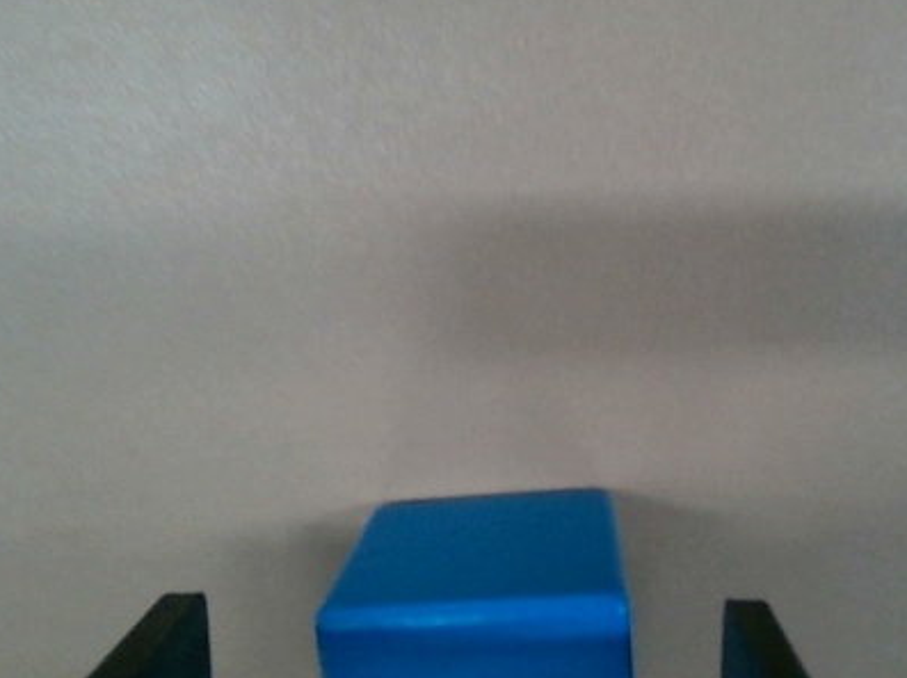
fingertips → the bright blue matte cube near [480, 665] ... 0.020 m
